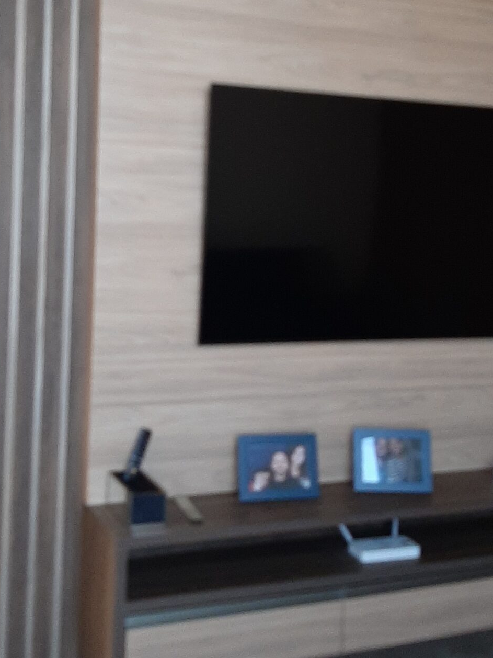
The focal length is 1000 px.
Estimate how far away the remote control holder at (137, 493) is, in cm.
261.4
